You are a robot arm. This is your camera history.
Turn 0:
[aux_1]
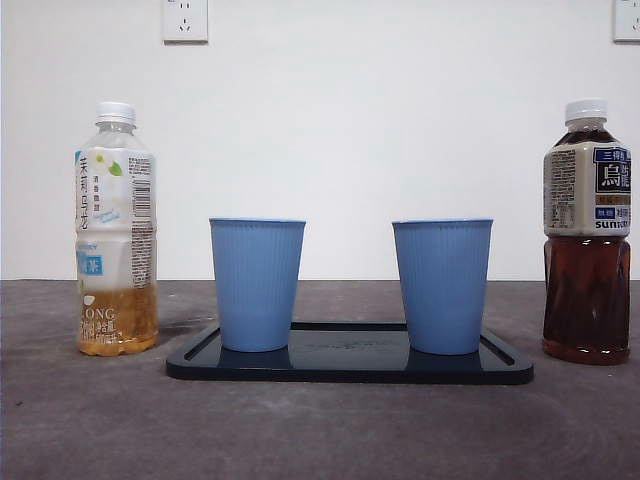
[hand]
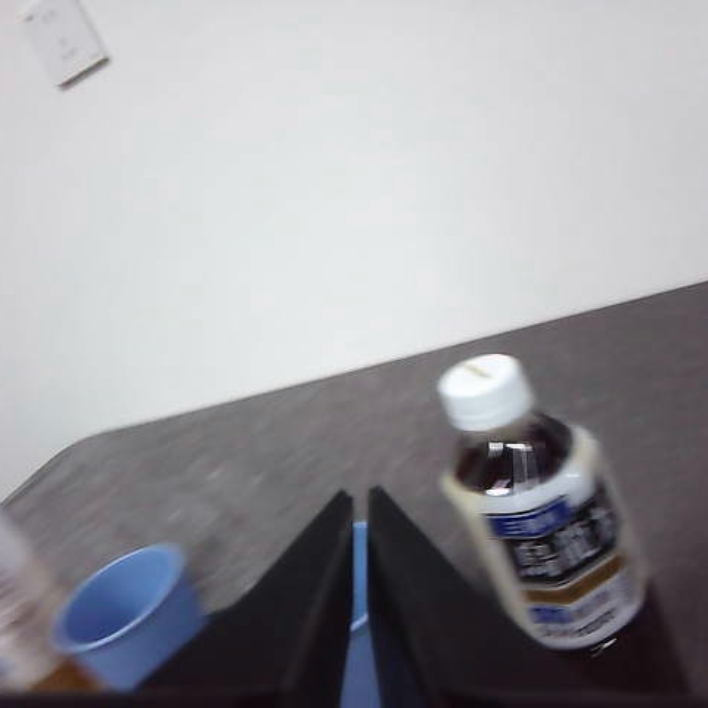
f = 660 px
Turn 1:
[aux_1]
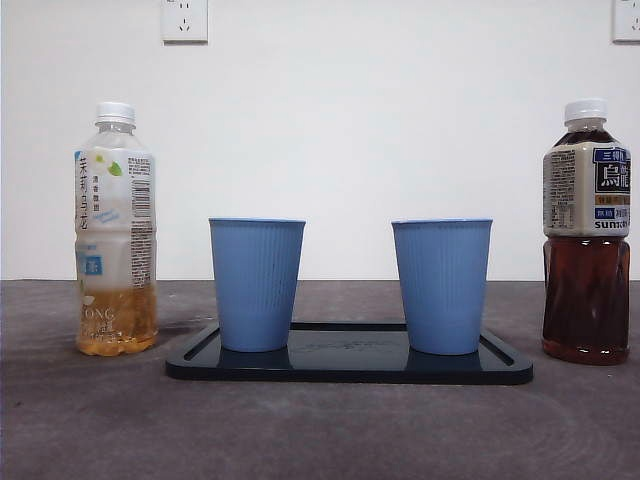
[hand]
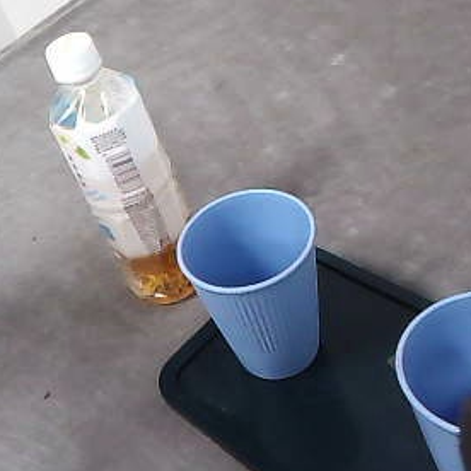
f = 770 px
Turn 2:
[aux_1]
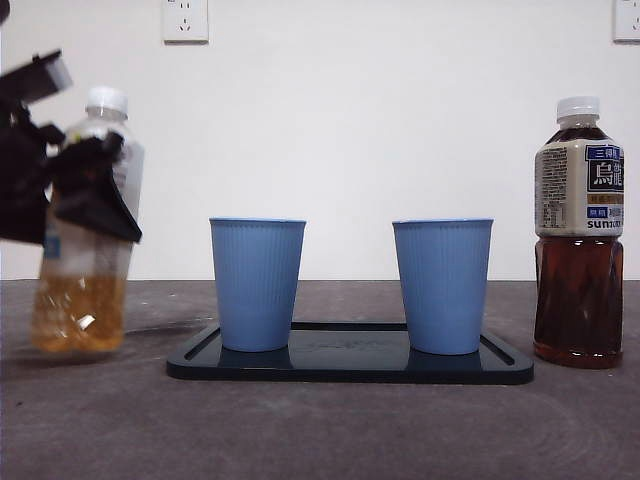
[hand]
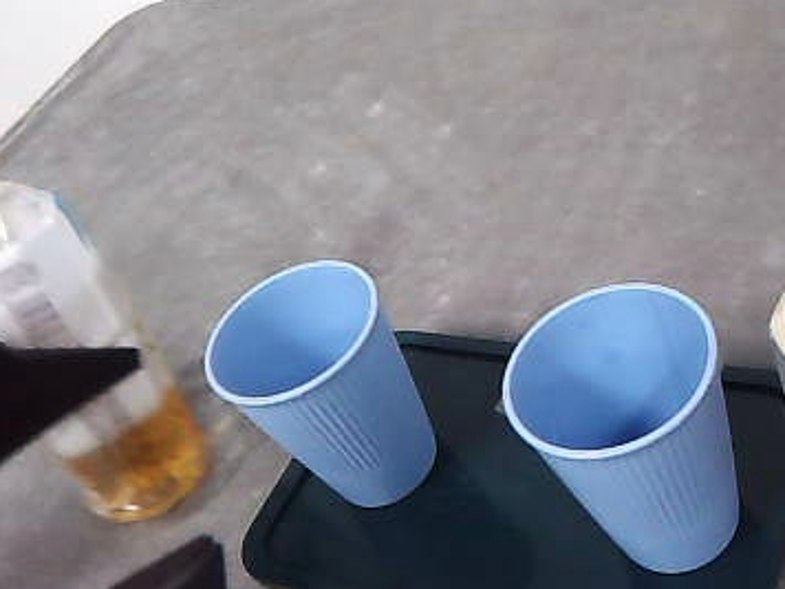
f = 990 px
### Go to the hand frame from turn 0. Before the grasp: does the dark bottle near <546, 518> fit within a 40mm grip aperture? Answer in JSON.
{"value": false}

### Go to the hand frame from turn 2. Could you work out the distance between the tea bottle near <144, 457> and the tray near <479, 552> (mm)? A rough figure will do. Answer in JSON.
{"value_mm": 186}

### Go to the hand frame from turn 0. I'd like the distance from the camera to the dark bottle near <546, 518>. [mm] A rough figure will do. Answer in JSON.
{"value_mm": 238}

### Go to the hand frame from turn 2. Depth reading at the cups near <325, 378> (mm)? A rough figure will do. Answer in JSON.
{"value_mm": 414}

